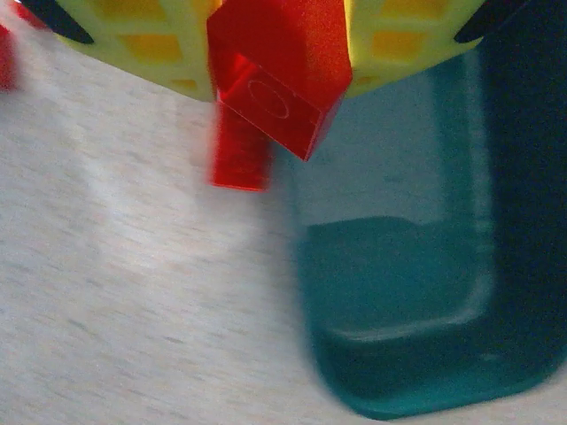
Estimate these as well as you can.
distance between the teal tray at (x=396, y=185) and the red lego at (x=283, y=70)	180 millimeters
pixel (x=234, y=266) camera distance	221 millimeters
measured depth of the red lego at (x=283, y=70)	70 millimeters
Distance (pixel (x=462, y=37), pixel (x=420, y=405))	178 millimeters
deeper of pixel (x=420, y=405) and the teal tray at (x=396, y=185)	the teal tray at (x=396, y=185)
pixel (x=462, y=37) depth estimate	62 millimeters
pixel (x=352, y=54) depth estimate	68 millimeters
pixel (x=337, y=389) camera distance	169 millimeters
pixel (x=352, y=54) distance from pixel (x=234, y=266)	173 millimeters
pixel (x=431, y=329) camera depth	239 millimeters
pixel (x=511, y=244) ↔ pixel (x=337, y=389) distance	152 millimeters
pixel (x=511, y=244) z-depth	227 millimeters
